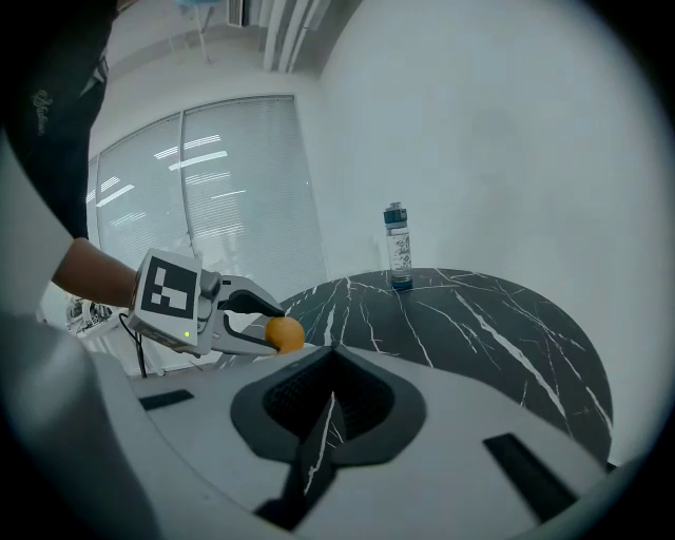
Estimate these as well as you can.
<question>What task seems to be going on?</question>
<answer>Someone is using a hand-held gripper to grasp a round orange object by the table.</answer>
<question>Could you estimate how far pixel (369, 292) is from the camera? Reply in plain English.</question>
<answer>I'd say 499mm.</answer>
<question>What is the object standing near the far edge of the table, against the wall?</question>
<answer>A clear bottle</answer>
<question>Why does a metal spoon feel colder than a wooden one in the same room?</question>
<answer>Metal conducts heat away from your hand faster than wood does.</answer>
<question>I want to know how far pixel (252, 174) is from the camera. Reply in plain English.</question>
<answer>It's about 1144mm away.</answer>
<question>Can you tell how far the food at (284, 333) is from the camera? Reply in plain English.</question>
<answer>Close to 226mm.</answer>
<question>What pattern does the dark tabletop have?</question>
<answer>White marble-like veins</answer>
<question>How far does the camera sit from pixel (270, 267)? Reply in plain English.</question>
<answer>1326mm from the camera.</answer>
